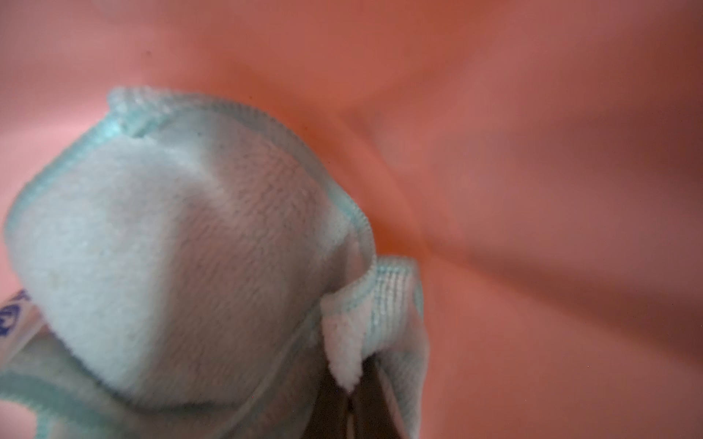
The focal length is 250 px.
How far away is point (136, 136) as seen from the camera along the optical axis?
7.0 centimetres

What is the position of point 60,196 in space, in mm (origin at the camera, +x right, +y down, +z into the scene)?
(-79, -5, 68)

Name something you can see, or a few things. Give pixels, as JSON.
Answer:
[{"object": "mint cloth", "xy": [171, 247]}]

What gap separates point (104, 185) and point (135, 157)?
0.011 m

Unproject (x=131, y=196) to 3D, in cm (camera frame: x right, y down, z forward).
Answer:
(-6.1, -0.5, 7.0)

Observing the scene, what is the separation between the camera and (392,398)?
0.077 metres

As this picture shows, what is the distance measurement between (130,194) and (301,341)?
6.8 centimetres

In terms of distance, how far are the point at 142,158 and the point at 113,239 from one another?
2.3cm

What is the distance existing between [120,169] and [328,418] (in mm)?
85

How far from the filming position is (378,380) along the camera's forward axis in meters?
0.073

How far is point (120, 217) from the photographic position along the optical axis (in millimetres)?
69

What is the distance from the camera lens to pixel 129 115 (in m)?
0.066

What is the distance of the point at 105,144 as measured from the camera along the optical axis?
7.0 centimetres

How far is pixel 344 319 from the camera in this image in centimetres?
7.7

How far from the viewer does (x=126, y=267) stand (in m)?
0.071
